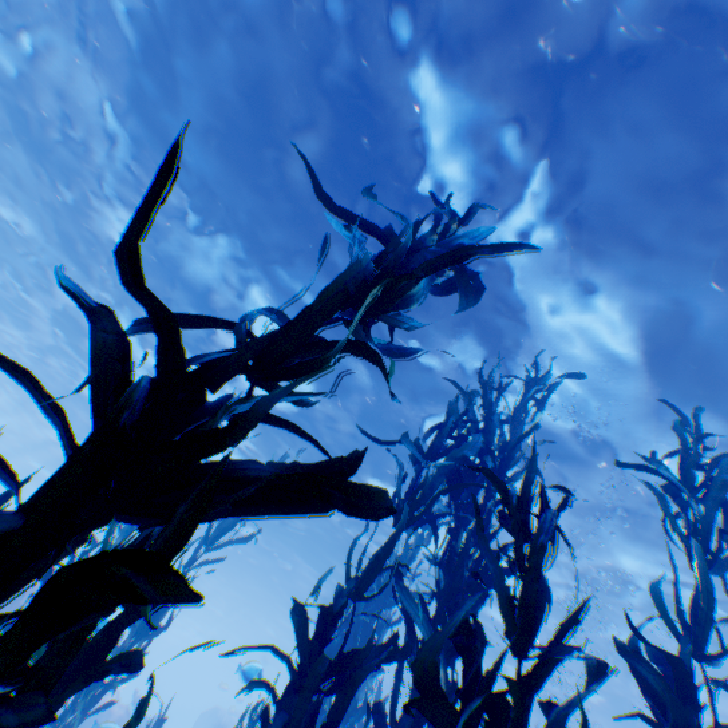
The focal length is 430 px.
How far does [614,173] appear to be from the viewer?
7.41 meters

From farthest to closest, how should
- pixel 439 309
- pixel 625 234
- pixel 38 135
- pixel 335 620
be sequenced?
pixel 38 135
pixel 439 309
pixel 625 234
pixel 335 620

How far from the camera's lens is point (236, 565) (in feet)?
101

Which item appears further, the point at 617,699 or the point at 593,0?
the point at 617,699

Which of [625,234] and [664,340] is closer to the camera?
[625,234]

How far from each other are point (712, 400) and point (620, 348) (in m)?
2.23

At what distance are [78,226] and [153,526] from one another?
1710 cm

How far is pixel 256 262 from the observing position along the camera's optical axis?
12.4 meters

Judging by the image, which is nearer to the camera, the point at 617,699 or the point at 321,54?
the point at 321,54

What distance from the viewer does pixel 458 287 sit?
296 centimetres

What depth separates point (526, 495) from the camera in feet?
7.64

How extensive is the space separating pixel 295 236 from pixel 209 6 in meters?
4.79

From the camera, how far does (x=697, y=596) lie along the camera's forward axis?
3069mm

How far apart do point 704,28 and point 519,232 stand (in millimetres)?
3799

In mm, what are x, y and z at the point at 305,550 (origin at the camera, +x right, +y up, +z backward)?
(-3193, -10287, -23682)

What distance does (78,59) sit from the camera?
1080cm

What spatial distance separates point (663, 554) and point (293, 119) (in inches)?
604

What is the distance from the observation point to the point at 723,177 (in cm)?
681

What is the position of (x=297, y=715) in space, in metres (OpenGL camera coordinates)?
(-0.38, -2.01, -2.47)

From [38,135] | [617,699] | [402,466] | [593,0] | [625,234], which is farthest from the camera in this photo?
[617,699]

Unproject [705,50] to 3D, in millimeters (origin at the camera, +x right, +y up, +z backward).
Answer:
(4949, 4539, -6071)

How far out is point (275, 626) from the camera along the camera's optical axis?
36672 mm

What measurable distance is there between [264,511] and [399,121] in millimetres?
8693
